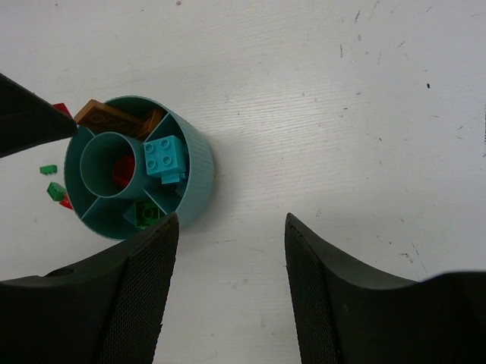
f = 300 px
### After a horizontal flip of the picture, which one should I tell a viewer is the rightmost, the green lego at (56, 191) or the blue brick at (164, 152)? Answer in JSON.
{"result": "the green lego"}

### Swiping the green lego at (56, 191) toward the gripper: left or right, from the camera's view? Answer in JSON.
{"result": "right"}

